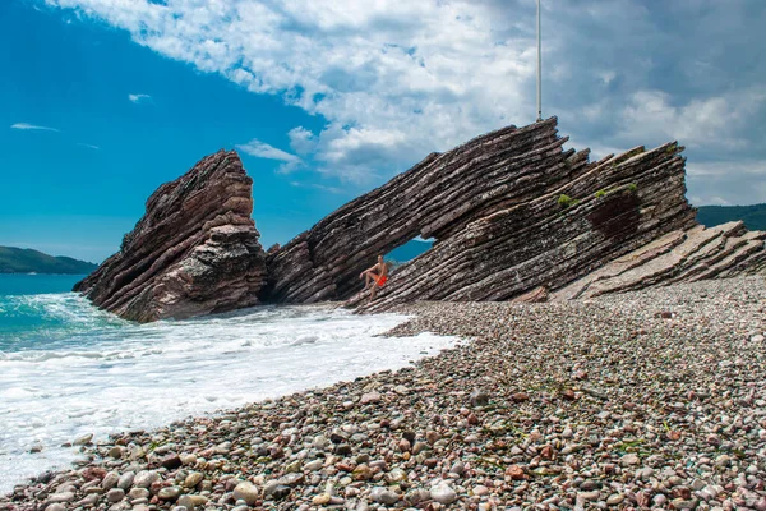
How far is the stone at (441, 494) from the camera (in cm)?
527.3
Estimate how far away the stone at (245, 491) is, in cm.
550.4
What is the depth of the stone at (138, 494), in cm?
570.3
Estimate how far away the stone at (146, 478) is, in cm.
597.3
